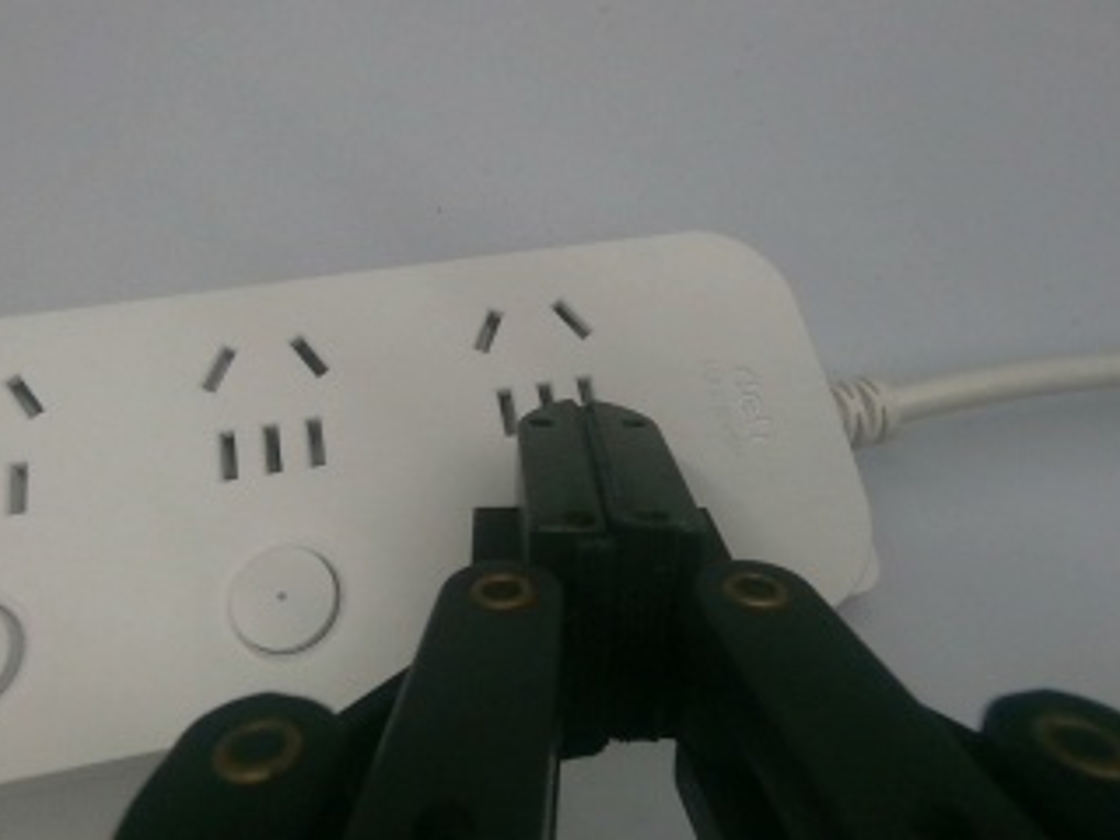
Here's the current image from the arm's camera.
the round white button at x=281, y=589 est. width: 1.4 cm
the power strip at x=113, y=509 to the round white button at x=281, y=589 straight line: 2.7 cm
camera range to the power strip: 10.6 cm
